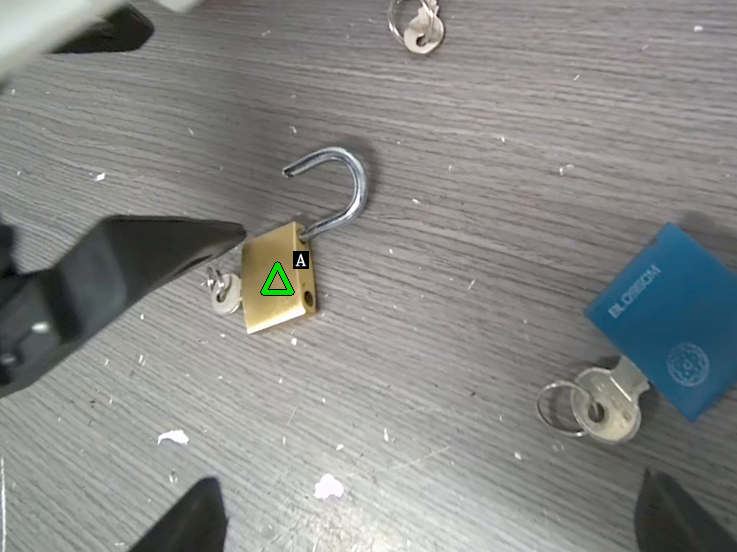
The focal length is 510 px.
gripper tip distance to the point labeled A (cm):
12.0
